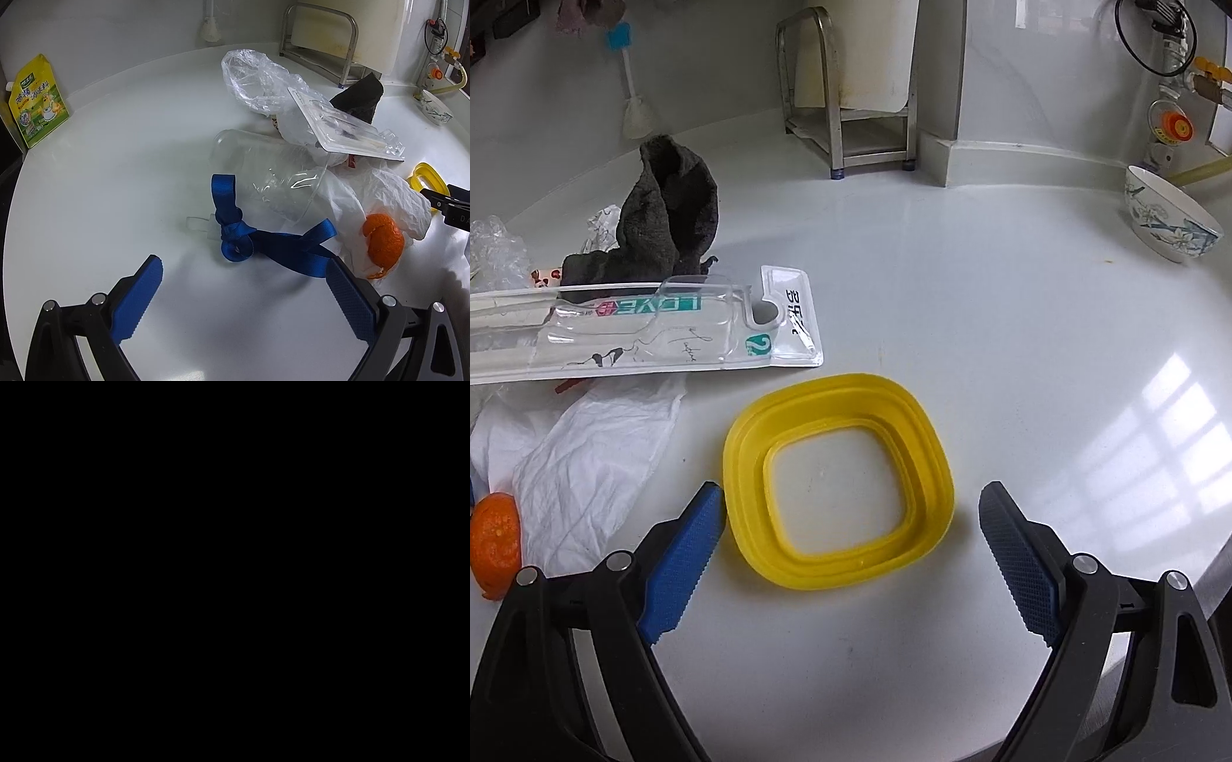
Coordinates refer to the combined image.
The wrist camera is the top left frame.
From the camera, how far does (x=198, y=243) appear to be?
15.6cm

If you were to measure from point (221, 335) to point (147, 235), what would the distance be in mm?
100

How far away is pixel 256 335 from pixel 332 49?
19.01 inches

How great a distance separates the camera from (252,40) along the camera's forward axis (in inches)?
15.82

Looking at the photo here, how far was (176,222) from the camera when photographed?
167 millimetres

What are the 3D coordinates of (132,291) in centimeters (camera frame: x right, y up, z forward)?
(-4.6, -4.4, 7.4)

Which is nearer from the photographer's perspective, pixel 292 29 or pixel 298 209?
pixel 298 209

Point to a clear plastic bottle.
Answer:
[264,163]

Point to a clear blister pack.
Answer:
(341, 124)

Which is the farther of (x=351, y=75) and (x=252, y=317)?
(x=351, y=75)

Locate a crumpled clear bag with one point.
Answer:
[254,74]

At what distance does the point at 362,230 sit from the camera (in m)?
0.139

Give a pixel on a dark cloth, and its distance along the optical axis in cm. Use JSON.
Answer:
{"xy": [361, 100], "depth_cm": 19.2}

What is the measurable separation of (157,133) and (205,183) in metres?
0.110

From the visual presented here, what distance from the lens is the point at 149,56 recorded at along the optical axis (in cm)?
33.5

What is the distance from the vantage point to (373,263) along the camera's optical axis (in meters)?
0.127

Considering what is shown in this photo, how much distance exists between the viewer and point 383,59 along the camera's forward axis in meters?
0.234

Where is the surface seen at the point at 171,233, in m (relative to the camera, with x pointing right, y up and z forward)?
(-0.054, -0.036, 0.162)

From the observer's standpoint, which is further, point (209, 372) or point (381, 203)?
point (381, 203)

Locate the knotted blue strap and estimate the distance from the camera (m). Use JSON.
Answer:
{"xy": [244, 236], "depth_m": 0.142}

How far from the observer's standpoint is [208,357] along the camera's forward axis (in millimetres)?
103

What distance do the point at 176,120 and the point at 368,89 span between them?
0.250 m

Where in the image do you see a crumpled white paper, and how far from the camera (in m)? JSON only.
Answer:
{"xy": [387, 190], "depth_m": 0.152}
